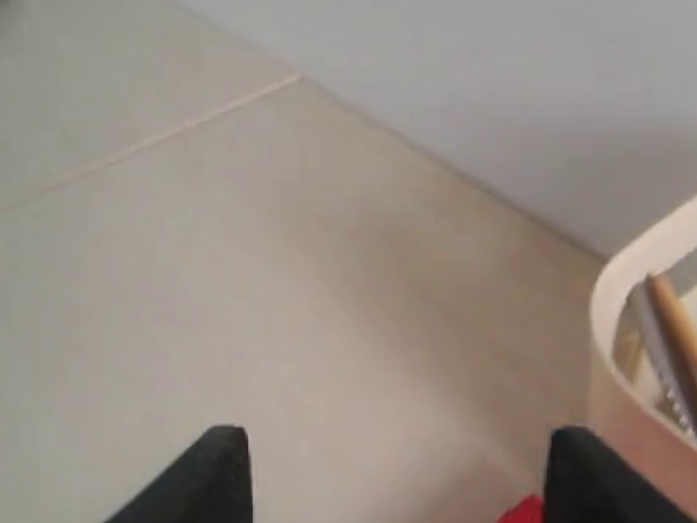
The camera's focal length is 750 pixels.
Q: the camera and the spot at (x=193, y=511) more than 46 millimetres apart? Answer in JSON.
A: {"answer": true}
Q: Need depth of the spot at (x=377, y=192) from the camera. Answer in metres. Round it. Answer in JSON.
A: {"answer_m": 0.54}
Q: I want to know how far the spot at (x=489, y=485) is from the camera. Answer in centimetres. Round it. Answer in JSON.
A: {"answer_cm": 36}
